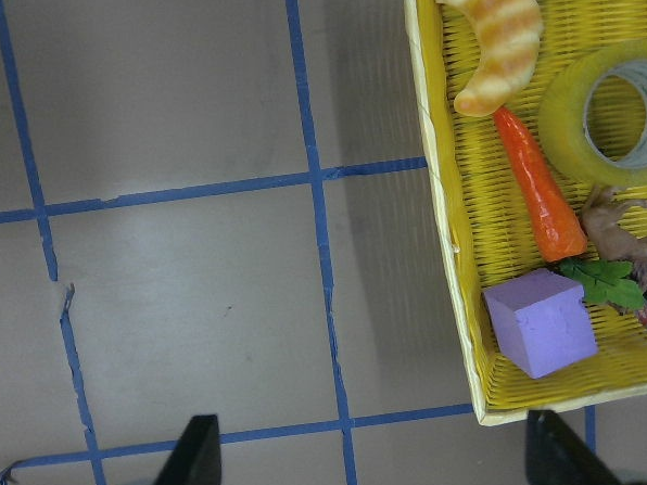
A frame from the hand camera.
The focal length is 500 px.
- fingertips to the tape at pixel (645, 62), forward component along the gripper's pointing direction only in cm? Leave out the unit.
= 24
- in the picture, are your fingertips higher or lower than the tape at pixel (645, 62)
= Lower.
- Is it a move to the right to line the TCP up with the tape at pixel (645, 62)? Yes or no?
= Yes.
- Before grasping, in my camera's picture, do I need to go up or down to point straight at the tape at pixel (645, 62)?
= up
